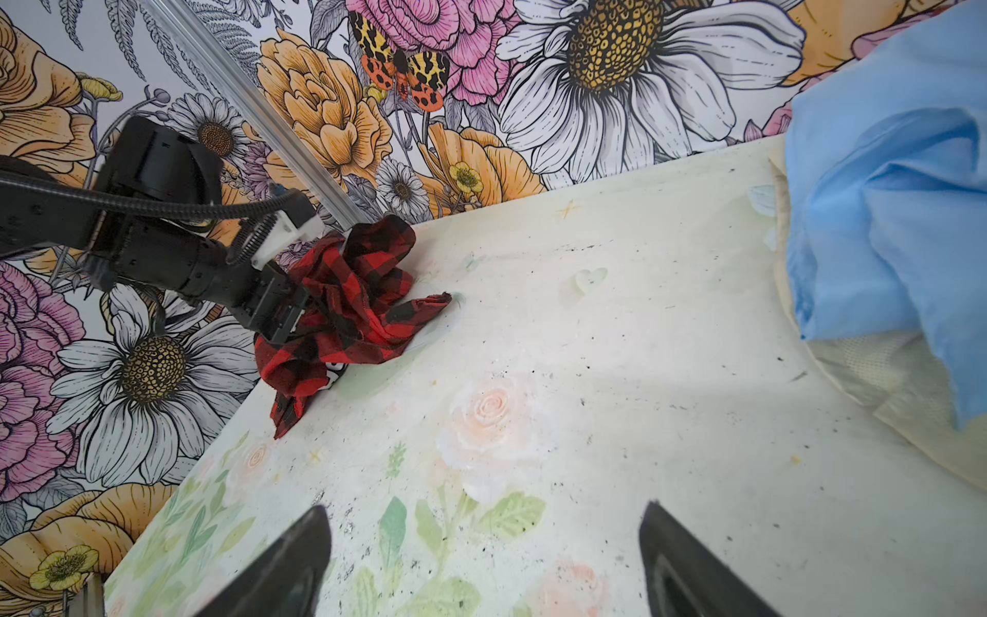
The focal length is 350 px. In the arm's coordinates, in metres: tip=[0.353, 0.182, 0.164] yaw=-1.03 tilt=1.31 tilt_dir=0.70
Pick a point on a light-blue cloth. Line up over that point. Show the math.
Light-blue cloth: at (885, 146)
Where the gripper would land: (626, 612)
Error right in the image ≈ 0.209 m
Error up in the image ≈ 0.163 m
Image right, in the arm's axes = (cos(yaw), sin(yaw)) = (cos(-1.03), sin(-1.03)) = (0.515, -0.857)
Image up, in the arm's axes = (-sin(yaw), cos(yaw)) = (0.857, 0.515)
Move = error right × image right + error up × image up = 0.209 × (0.515, -0.857) + 0.163 × (0.857, 0.515) = (0.247, -0.095) m
Target = tip + move = (0.353, 0.182) + (0.247, -0.095) = (0.600, 0.087) m
Distance to move = √(0.247² + (-0.095)²) = 0.265 m
Lined up to begin with (within 0.02 m)? 0.265 ≥ 0.02, so no
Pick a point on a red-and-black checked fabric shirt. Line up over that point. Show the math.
Red-and-black checked fabric shirt: at (361, 328)
Where the gripper would land: (626, 612)
Error right in the image ≈ -0.247 m
Error up in the image ≈ 0.293 m
Image right, in the arm's axes = (cos(yaw), sin(yaw)) = (cos(-1.03), sin(-1.03)) = (0.515, -0.857)
Image up, in the arm's axes = (-sin(yaw), cos(yaw)) = (0.857, 0.515)
Move = error right × image right + error up × image up = -0.247 × (0.515, -0.857) + 0.293 × (0.857, 0.515) = (0.124, 0.363) m
Target = tip + move = (0.353, 0.182) + (0.124, 0.363) = (0.477, 0.545) m
Distance to move = √(0.124² + 0.363²) = 0.384 m
Lined up to begin with (within 0.02 m)? 0.384 ≥ 0.02, so no
